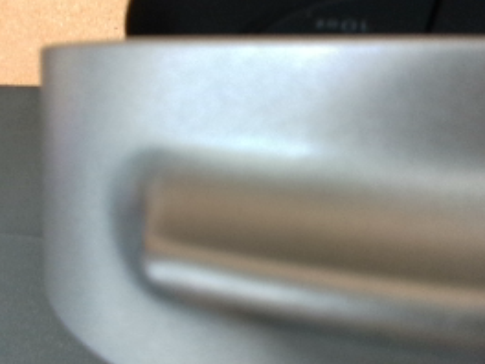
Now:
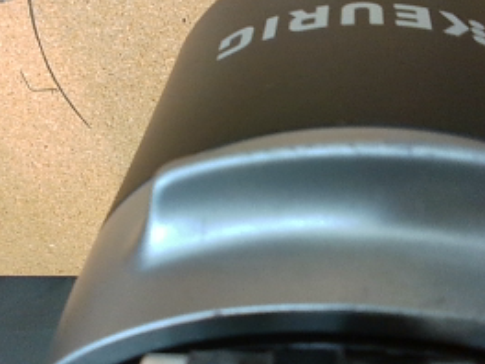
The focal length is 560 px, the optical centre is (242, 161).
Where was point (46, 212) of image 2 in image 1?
[48, 8]
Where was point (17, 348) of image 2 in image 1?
[20, 144]
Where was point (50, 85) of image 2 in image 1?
out of view
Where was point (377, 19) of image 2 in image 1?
out of view
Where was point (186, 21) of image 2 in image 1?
out of view
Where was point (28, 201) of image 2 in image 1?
out of view
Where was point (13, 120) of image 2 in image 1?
out of view
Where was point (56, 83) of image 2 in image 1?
out of view
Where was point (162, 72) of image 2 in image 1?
out of view
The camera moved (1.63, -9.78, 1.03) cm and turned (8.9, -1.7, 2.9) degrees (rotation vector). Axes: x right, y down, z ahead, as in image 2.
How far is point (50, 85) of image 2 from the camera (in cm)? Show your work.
Match in image 1: out of view, so can't triangulate
Depth by eye ~ 43.8 cm
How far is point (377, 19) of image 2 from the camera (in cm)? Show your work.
Match in image 1: out of view, so can't triangulate
Depth by eye ~ 11.1 cm
